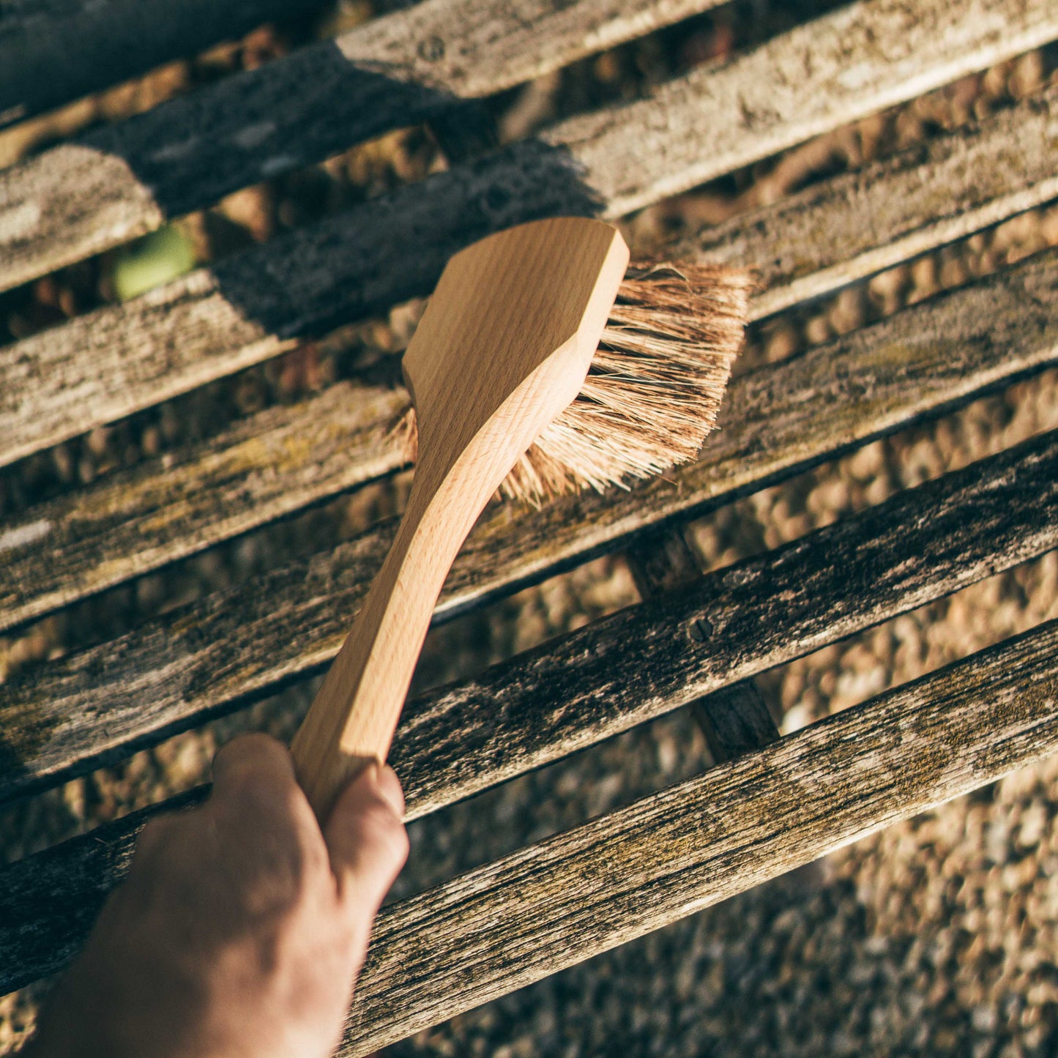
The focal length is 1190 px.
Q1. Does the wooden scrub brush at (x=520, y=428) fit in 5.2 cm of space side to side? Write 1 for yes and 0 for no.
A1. 0

